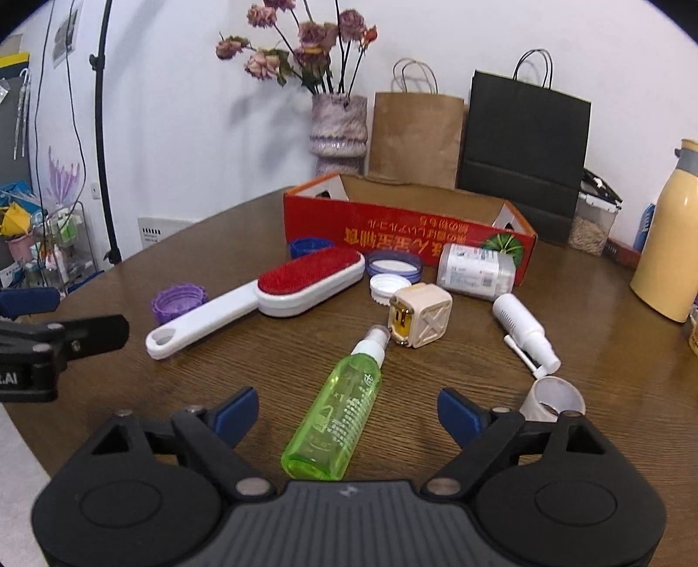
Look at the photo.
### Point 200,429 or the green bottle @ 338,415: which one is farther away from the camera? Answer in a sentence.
Between point 200,429 and the green bottle @ 338,415, the more distant from the lens is the green bottle @ 338,415.

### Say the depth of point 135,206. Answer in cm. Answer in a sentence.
Relative to the camera, point 135,206 sits at a depth of 108.1 cm.

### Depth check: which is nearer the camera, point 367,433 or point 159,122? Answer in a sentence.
Of point 367,433 and point 159,122, nearest the camera position is point 367,433.

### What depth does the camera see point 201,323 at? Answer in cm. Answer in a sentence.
Relative to the camera, point 201,323 sits at a depth of 24.1 cm.

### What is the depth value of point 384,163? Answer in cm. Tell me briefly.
The distance between the lens and point 384,163 is 67.3 cm.

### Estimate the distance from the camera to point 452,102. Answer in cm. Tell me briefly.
Point 452,102 sits 55.3 cm from the camera.

